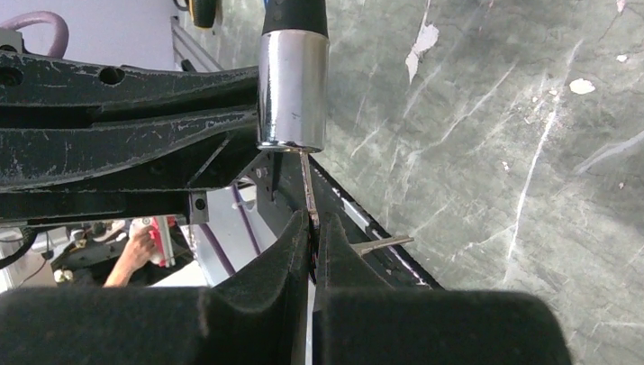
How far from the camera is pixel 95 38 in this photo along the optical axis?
0.586 meters

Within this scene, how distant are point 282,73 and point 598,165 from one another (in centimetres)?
12.0

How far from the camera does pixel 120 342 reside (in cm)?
3.1

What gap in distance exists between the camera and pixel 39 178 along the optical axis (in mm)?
143

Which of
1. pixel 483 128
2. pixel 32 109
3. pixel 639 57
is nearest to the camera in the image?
pixel 639 57

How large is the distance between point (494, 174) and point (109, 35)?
62.0 cm

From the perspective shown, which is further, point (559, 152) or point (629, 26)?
point (559, 152)

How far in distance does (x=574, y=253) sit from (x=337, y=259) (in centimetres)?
11.7

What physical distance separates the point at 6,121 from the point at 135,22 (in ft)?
1.768

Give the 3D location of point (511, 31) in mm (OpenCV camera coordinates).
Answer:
(78, -62, 156)

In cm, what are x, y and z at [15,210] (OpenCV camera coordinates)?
(-11.5, 1.0, 14.9)

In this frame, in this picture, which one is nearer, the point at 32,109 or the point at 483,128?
the point at 32,109

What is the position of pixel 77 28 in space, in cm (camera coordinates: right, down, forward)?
(-35.6, -22.4, 56.7)

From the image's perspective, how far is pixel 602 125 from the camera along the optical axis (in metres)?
0.136

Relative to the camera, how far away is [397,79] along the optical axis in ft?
0.723

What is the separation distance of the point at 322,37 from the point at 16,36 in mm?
131

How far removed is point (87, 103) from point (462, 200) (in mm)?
175

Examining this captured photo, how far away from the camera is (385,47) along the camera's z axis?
0.223 metres

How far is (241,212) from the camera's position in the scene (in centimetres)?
52.2

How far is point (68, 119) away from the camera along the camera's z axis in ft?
0.497

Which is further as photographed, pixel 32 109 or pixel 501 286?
pixel 501 286

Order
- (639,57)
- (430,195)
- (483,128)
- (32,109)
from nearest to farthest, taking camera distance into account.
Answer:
(639,57) < (32,109) < (483,128) < (430,195)

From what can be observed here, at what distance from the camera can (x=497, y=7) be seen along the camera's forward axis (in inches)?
6.24
